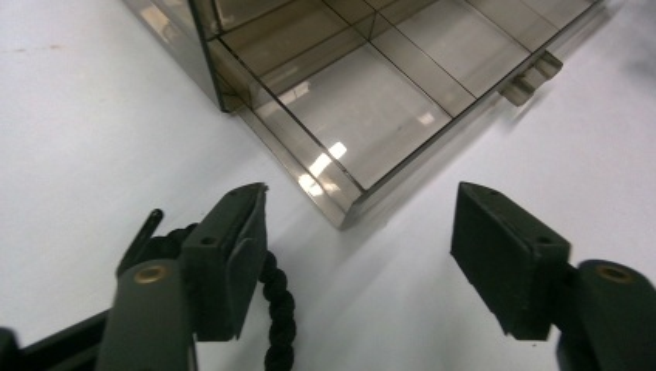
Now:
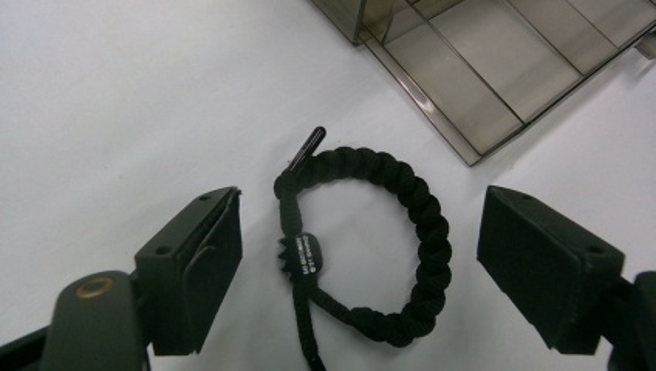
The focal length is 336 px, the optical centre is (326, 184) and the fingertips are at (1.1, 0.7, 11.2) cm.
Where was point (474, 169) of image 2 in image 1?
[344, 232]
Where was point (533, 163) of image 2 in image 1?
[407, 218]
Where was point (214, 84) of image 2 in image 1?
[76, 162]
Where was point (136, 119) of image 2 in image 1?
out of view
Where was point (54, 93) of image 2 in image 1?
out of view
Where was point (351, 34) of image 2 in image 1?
[217, 101]
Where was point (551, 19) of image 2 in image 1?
[428, 70]
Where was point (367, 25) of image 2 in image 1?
[238, 91]
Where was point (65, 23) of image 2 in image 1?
out of view
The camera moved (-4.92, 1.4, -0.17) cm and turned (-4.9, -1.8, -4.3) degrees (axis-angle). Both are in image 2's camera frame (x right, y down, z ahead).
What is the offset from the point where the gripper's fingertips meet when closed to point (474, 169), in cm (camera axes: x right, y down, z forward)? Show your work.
In image 1: (344, 232)
Lens distortion: small
Corrected for the turn = (344, 232) rotated by (4.9, 1.8, 4.3) degrees = (352, 205)
Shift in x = 352 - 474 = -122 px
Pixels from centre = 352 - 326 = 26 px
Depth = (focal length * move right - pixels from centre * move ahead) / shift = (336 * (-4.92) - 26 * (-0.17)) / (-122) = (-1653.12 - (-4.42)) / (-122) = -1648.7 / (-122) = 13.5 cm
Right of the camera = (x - centre x) * depth / focal length = (474 - 326) * 13.5 / 336 = 5.9 cm
Down from the camera = (y - centre y) * depth / focal length = (169 - 184) * 13.5 / 336 = -0.6 cm
From the fingertips = (right, down, depth) - fingertips = (5.9, -0.6, 13.5) - (1.1, 0.7, 11.2) = (4.8, -1.3, 2.3) cm
If I closed now, would that point be between the fingertips? no
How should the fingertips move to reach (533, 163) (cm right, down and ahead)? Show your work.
In image 1: (407, 218)
Lens distortion: small
Corrected for the turn = (407, 218) rotated by (4.9, 1.8, 4.3) degrees = (416, 196)
Shift in x = 416 - 533 = -117 px
Pixels from centre = 416 - 326 = 90 px
Depth = (focal length * move right - pixels from centre * move ahead) / shift = (336 * (-4.92) - 90 * (-0.17)) / (-117) = (-1653.12 - (-15.3)) / (-117) = -1637.82 / (-117) = 14.0 cm
Right of the camera = (x - centre x) * depth / focal length = (533 - 326) * 14.0 / 336 = 8.6 cm
Down from the camera = (y - centre y) * depth / focal length = (163 - 184) * 14.0 / 336 = -0.9 cm
From the fingertips = (right, down, depth) - fingertips = (8.6, -0.9, 14.0) - (1.1, 0.7, 11.2) = (7.5, -1.6, 2.8) cm
If I closed now, would that point be between the fingertips? no
